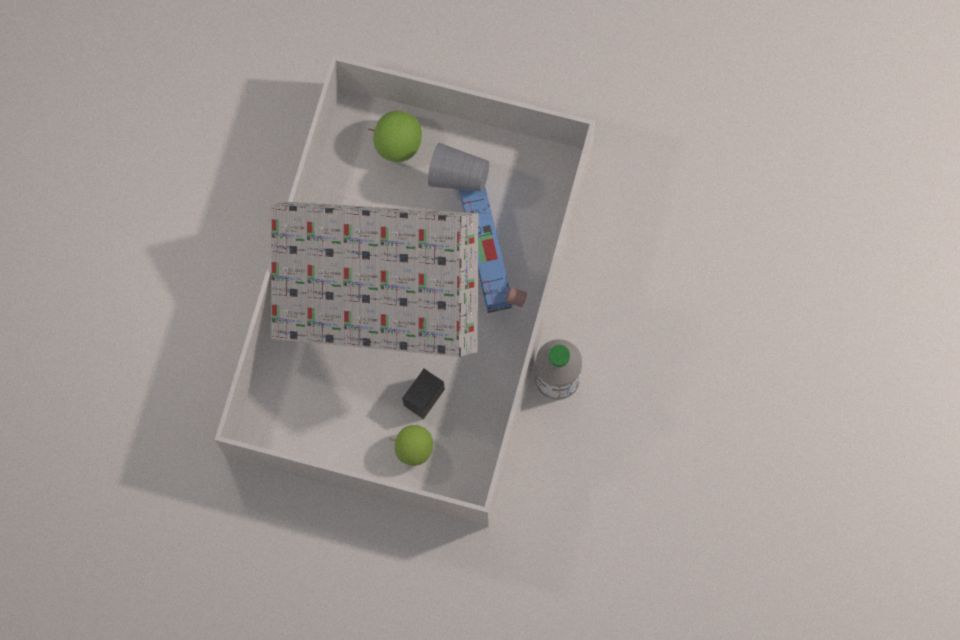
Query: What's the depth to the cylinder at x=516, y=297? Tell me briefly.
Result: Depth: 3.29 meters.
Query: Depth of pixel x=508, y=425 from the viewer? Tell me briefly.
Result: I'd say 3.20 meters.
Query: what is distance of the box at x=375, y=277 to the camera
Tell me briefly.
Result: It's roughly 3.17 meters from the lens.
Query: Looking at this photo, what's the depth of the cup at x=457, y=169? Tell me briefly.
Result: Somewhere near 3.31 meters.
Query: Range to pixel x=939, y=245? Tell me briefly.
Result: 3.38 meters, roughly.
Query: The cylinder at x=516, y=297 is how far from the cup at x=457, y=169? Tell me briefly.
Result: The distance is about 0.21 meters.
